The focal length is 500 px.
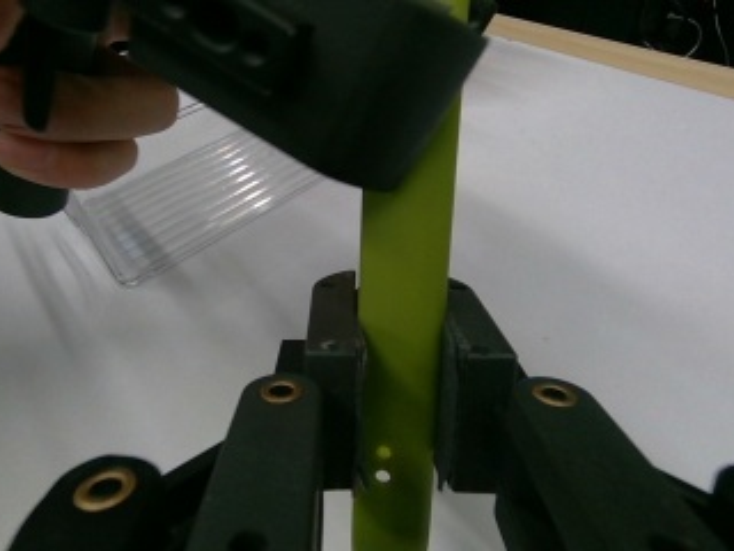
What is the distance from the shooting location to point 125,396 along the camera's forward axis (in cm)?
20.3

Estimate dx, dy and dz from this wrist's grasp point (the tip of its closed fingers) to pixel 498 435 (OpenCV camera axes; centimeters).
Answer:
(1.7, 1.7, -3.8)

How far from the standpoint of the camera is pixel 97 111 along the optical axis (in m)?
0.14

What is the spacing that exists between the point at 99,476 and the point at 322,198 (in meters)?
0.24

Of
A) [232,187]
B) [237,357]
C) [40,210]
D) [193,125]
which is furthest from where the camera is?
[193,125]

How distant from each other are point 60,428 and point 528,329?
0.20 metres

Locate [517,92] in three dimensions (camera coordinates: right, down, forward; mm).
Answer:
(106, -129, 358)

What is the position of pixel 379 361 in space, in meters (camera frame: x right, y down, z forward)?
(0.002, 0.014, 0.081)

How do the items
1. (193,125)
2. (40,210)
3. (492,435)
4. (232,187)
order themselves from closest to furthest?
(492,435), (40,210), (232,187), (193,125)

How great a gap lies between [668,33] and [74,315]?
1598 millimetres

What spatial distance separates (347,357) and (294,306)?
0.530ft

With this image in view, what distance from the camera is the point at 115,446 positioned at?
18.7 centimetres

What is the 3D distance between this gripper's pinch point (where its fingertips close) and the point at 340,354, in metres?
0.04

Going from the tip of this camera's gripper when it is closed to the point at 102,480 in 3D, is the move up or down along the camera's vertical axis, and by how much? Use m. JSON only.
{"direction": "down", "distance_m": 0.017}

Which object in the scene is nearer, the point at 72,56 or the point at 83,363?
the point at 72,56

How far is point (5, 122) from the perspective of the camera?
0.14 m

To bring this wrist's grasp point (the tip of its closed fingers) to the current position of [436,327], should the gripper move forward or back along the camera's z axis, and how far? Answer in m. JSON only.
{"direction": "back", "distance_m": 0.031}

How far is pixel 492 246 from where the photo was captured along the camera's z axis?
249 millimetres

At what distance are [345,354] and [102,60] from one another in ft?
0.44

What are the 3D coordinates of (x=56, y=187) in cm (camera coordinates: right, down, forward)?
(-10.0, -2.9, 15.5)

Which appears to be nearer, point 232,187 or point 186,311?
point 186,311

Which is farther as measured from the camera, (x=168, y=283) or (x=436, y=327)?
(x=168, y=283)

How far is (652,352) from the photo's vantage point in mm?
200

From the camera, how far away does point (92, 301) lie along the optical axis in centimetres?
24.3

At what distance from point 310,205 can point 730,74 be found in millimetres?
351

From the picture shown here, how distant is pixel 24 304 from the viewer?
0.809 ft

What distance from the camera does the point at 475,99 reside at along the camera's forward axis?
35.6 cm
